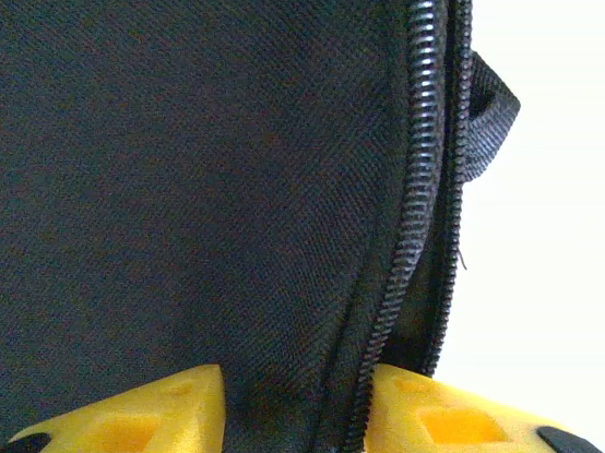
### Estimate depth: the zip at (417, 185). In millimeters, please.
80

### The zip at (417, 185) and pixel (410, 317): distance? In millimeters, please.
28

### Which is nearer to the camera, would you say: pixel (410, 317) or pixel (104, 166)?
pixel (410, 317)

